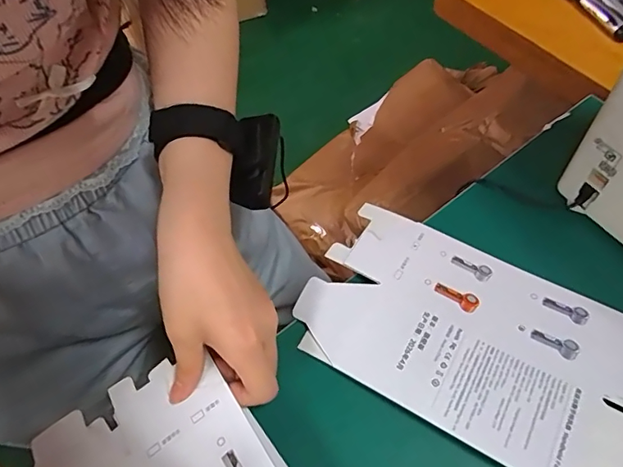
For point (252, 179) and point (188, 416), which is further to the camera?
point (252, 179)

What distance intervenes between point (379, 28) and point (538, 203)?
5.300 feet

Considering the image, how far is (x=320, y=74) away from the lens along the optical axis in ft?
6.212

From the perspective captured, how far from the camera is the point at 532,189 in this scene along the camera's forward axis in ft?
1.316

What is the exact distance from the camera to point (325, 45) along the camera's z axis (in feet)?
6.154

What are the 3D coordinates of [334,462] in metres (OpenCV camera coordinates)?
(0.015, 0.148, 0.325)

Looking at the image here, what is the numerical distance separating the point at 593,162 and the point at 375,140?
2.793 feet

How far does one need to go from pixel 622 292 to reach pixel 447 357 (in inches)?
5.54

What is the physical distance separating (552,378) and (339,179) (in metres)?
0.841

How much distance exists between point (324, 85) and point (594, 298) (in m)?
1.664

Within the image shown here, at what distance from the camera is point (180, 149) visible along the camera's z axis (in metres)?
0.312

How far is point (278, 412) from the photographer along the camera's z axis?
338 mm

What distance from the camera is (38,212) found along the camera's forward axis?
316 millimetres

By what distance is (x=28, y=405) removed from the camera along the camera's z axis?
16.58 inches

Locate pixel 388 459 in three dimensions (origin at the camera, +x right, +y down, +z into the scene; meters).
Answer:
(0.051, 0.147, 0.326)

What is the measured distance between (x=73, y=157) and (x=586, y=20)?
512 millimetres

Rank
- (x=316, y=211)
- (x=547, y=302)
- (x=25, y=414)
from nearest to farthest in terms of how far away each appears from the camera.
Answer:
(x=547, y=302) < (x=25, y=414) < (x=316, y=211)

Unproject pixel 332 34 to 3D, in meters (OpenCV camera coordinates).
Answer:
(0.084, -0.783, 1.857)

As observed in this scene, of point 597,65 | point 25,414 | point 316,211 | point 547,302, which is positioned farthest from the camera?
point 316,211

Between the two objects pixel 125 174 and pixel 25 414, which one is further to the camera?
pixel 25 414

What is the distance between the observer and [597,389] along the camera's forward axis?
0.311m

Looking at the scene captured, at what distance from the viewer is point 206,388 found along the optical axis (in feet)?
1.053

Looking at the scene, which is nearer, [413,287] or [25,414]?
[413,287]
